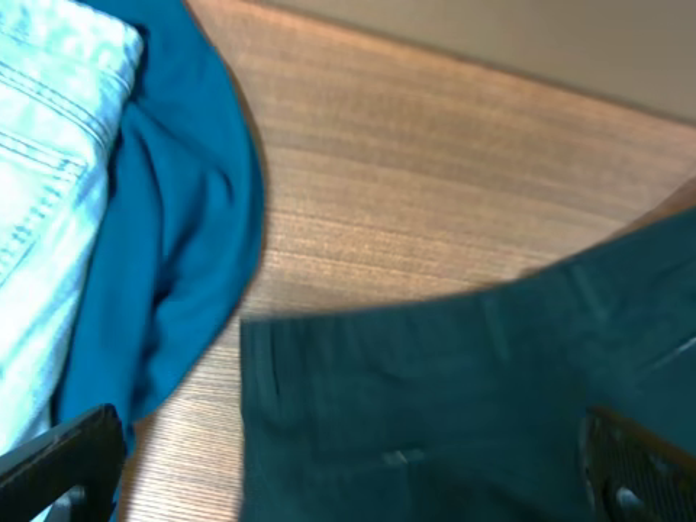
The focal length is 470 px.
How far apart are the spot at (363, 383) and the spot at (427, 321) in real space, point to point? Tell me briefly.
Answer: Somewhere around 6.2cm.
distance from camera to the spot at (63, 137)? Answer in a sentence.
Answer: That's 28.1cm.
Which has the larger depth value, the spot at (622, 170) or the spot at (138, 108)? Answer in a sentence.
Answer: The spot at (622, 170) is further away.
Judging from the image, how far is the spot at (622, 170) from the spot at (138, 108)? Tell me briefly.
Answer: About 36.1cm, straight-line.
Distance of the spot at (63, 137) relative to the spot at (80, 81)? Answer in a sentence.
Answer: They're about 3.8cm apart.
